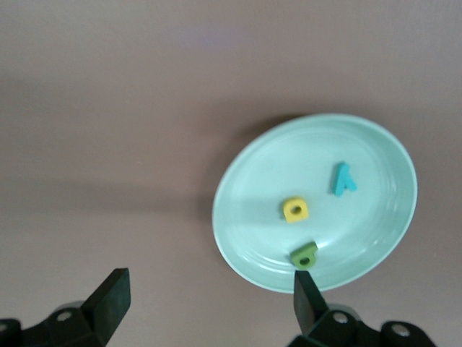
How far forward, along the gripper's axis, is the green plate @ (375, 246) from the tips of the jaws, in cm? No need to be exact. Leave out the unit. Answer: 13
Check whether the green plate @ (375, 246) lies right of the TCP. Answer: yes
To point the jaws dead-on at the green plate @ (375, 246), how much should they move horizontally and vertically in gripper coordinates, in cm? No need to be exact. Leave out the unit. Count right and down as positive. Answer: (17, 3)
